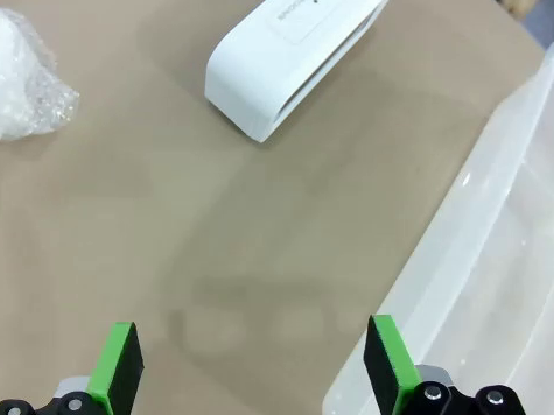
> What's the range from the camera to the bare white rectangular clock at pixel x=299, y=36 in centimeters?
21.7
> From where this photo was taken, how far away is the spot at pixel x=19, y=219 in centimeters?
23.7
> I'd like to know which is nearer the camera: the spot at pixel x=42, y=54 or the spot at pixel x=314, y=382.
spot at pixel x=42, y=54
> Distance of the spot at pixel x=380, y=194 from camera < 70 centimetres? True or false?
true
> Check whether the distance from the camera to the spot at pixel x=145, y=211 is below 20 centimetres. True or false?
false
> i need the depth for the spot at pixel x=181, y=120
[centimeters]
27.0
